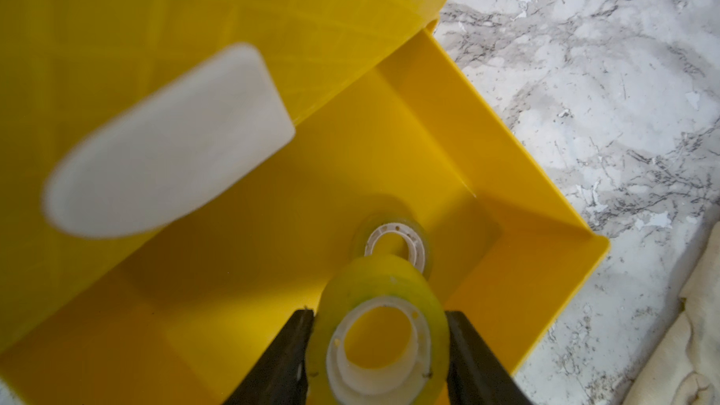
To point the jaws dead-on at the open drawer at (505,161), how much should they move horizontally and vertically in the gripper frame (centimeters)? right by 6.5cm, then up by 3.3cm
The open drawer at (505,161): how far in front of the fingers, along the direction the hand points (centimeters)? 5.9cm
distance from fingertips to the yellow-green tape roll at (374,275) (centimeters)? 3.0cm
